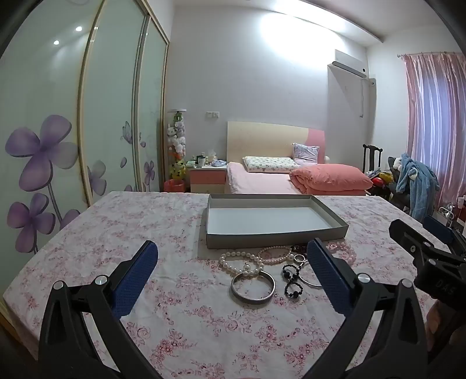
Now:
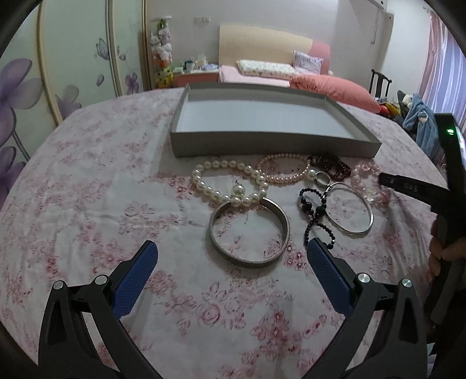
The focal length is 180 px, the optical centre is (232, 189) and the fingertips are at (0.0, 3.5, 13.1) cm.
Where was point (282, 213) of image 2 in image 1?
[272, 279]
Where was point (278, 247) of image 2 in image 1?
[269, 294]
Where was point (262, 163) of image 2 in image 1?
[260, 252]
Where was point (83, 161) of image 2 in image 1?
[136, 240]
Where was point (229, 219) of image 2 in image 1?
[241, 282]
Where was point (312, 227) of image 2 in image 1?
[290, 285]
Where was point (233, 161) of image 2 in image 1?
[243, 252]
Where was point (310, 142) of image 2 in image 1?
[294, 236]
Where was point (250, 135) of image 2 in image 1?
[253, 237]
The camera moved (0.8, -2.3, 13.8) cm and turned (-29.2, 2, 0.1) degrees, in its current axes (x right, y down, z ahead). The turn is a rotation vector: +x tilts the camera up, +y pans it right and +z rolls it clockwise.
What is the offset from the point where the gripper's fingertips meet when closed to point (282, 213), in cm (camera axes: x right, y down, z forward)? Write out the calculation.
Same point in image 1: (272, 279)
Lens distortion: too large to triangulate
Depth ≈ 15.3 cm
Right of the camera ≈ 4.4 cm
Down from the camera ≈ 2.1 cm
From the fingertips = (right, down, depth) - fingertips = (4.4, 2.1, 15.3) - (0.0, 3.5, 13.1) = (4.4, -1.4, 2.2) cm
If I closed now, would that point be between the fingertips? no
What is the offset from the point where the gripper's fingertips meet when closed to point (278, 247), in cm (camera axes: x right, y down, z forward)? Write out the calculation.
Same point in image 1: (269, 294)
Lens distortion: too large to triangulate
Depth ≈ 13.9 cm
Right of the camera ≈ 3.8 cm
Down from the camera ≈ 4.7 cm
From the fingertips = (right, down, depth) - fingertips = (3.8, 4.7, 13.9) - (0.0, 3.5, 13.1) = (3.8, 1.2, 0.8) cm
If I closed now, would that point be between the fingertips? maybe
